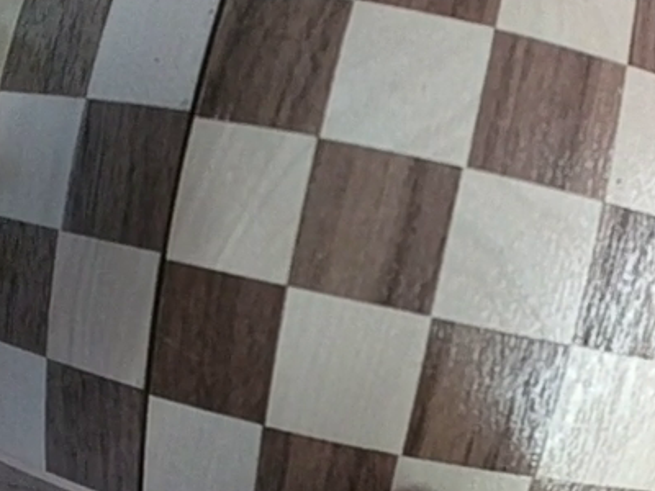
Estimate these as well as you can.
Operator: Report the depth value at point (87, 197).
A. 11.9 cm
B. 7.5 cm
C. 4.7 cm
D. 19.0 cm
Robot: A
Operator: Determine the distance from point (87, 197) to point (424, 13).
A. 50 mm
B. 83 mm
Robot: B
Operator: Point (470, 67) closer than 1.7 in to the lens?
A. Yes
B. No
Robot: B
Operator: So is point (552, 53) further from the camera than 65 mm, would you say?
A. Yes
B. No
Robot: A
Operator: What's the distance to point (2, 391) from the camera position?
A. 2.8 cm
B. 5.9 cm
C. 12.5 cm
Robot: C
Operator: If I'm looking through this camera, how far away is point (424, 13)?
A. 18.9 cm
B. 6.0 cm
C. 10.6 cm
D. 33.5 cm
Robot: C
